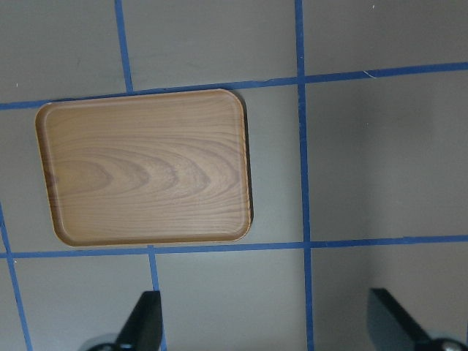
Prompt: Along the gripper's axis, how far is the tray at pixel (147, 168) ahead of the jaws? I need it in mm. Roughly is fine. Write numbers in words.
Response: three hundred fifty-five millimetres

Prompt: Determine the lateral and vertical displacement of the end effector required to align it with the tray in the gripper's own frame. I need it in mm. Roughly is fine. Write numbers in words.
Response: one hundred forty-nine millimetres left, thirty millimetres up

